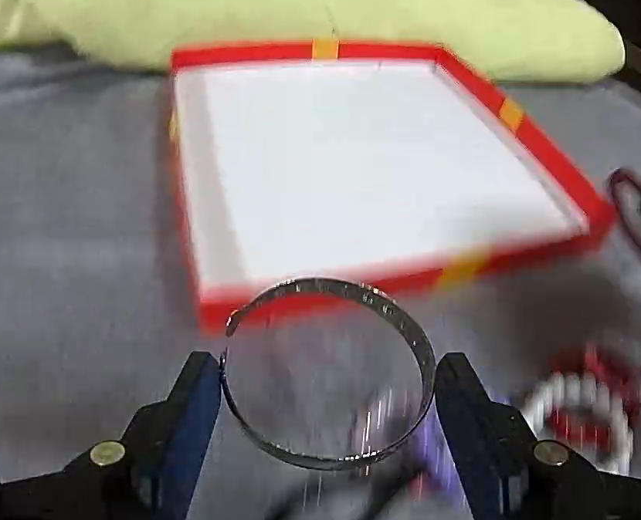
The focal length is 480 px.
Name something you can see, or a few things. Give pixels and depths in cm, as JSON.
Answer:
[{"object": "red box", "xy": [400, 282], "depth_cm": 23.5}]

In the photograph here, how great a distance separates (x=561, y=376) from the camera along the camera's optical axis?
218 millimetres

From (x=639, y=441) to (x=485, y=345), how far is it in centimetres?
10.5

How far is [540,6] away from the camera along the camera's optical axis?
18.04 inches

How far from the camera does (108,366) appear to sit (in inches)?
7.85

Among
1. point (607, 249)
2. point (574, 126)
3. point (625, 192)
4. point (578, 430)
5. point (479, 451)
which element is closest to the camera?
point (479, 451)

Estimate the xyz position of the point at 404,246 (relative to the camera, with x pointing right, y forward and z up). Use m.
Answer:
(0.048, 0.270, 0.008)

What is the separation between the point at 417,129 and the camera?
0.360m

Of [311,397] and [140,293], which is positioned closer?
[311,397]

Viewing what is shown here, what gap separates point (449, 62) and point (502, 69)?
82 millimetres

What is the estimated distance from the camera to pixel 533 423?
18.7 cm

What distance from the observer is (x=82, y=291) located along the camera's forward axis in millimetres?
226

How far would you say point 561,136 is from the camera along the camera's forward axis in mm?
418

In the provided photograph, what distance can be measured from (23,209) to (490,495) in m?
0.300

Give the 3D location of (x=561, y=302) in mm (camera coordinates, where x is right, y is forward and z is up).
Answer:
(143, 257, -27)

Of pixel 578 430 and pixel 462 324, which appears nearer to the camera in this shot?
pixel 578 430

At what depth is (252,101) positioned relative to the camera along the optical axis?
362 mm

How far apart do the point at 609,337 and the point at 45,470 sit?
299 millimetres
